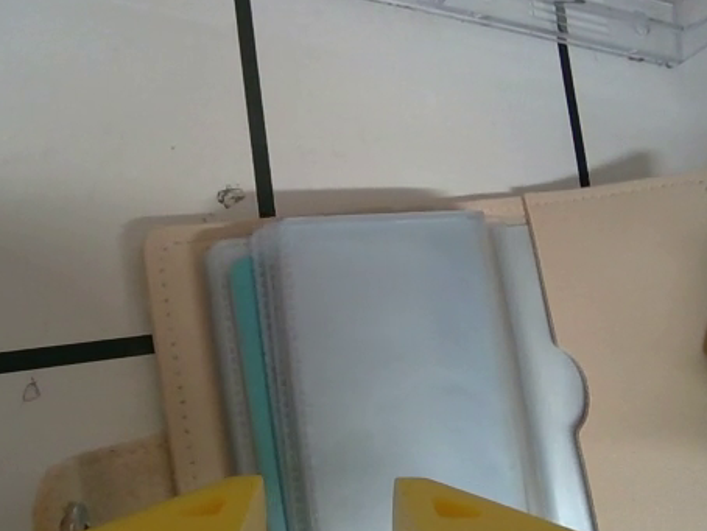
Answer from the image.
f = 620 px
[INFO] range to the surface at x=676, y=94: 0.210 m
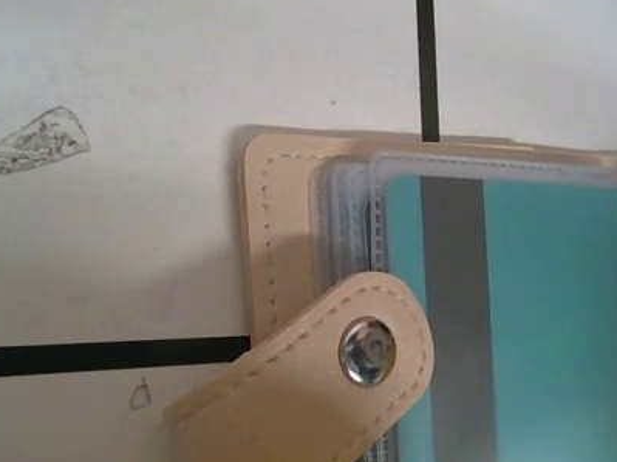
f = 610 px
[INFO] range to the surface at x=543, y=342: 0.104 m
